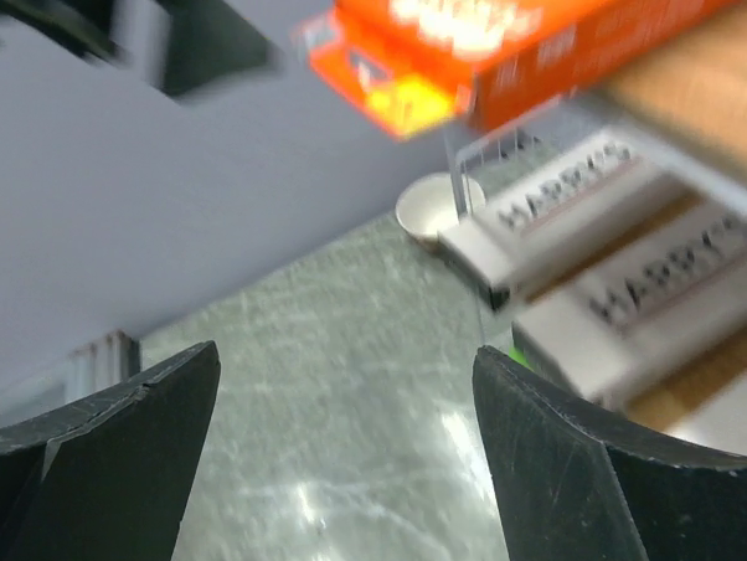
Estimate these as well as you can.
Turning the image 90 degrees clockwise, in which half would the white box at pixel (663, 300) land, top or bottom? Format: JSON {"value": "bottom"}
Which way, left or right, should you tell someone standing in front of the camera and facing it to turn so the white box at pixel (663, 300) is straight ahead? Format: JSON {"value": "left"}
